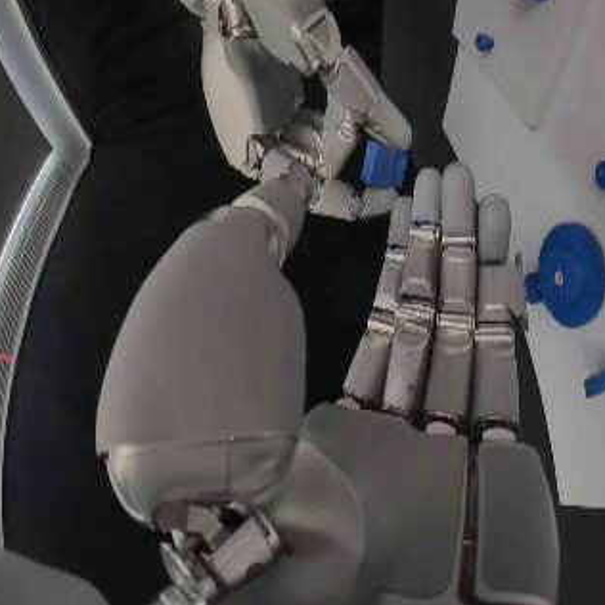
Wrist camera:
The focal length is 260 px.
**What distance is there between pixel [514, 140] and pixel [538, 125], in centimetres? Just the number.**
3.3

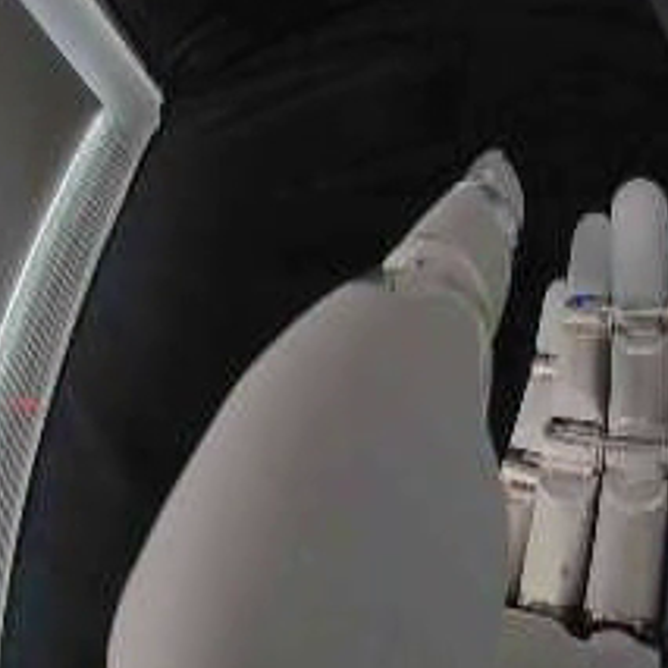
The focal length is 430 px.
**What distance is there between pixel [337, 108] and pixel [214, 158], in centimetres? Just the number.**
40.8

